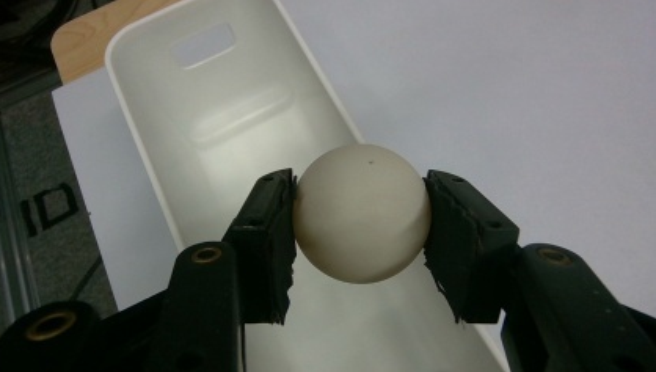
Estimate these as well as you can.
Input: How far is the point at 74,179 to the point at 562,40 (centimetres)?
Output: I get 123.7cm.
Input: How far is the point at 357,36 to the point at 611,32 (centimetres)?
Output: I get 20.3cm.
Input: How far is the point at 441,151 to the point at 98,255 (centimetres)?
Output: I get 104.8cm.
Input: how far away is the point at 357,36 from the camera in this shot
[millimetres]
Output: 289mm.
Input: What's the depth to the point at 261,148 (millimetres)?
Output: 261mm from the camera.
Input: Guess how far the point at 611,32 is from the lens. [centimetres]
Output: Estimated at 27.2cm.
